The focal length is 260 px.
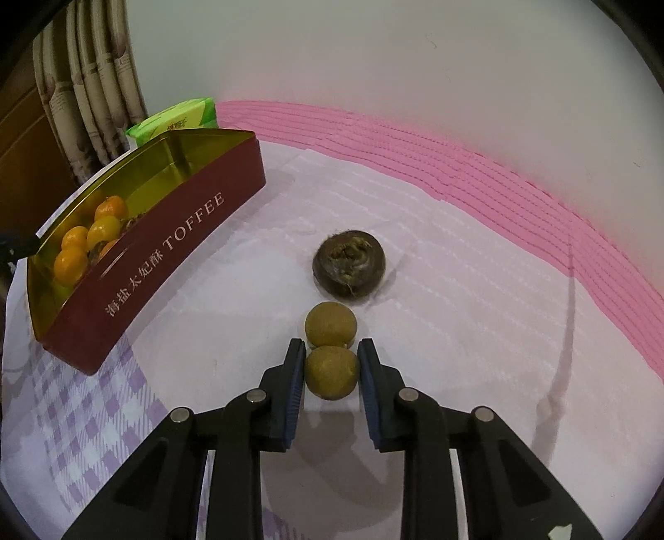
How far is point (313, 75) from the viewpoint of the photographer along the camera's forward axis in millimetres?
319

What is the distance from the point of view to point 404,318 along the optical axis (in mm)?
140

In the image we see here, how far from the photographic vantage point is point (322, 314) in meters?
0.121

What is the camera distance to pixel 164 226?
0.142m

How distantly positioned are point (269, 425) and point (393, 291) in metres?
0.107

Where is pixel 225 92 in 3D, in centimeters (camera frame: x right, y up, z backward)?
(-24.7, 44.8, -44.6)

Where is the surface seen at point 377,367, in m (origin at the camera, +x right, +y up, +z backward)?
(0.019, -0.034, -0.097)

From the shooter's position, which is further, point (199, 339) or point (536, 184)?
point (536, 184)

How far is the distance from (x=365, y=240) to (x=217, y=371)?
0.110m

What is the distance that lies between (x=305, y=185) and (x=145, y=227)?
0.460 ft

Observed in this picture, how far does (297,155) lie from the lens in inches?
10.09

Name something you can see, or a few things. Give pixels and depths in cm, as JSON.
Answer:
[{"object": "small round fruit", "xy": [332, 373], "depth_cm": 10.4}]

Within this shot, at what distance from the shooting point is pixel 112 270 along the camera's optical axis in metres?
0.114

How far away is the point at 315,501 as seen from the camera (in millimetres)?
84

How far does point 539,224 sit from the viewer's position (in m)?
0.191

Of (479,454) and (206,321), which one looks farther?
(206,321)

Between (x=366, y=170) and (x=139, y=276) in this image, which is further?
(x=366, y=170)

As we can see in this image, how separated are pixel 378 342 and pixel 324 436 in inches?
2.21
